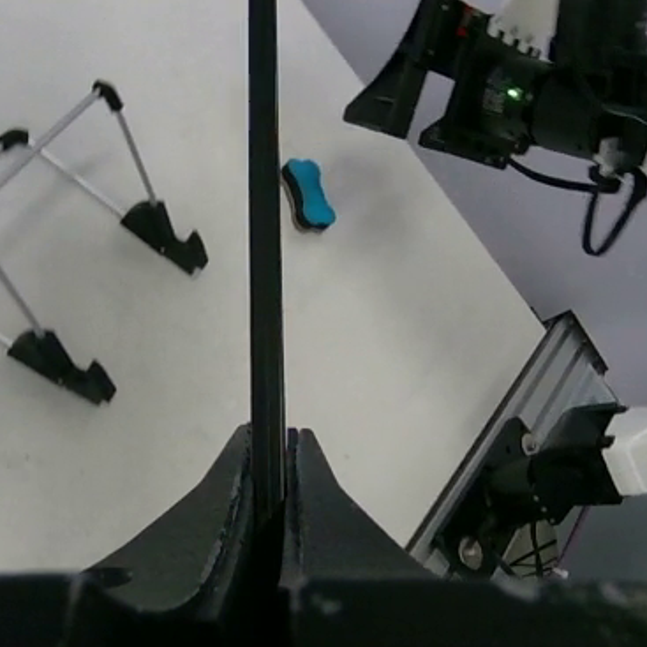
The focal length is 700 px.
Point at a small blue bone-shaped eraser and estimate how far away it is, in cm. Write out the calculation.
Pixel: (312, 210)
Edge pixels: (295, 159), (319, 231)
Span in the image = √((319 - 295)² + (231 - 159)²) = 76 px
True span ≈ 7.5 cm
Depth = focal length · true span / span in the image = 700 · 7.5 / 76 = 69.1 cm
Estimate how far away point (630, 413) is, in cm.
57.5
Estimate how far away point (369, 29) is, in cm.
83.6
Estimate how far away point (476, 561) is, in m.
0.637
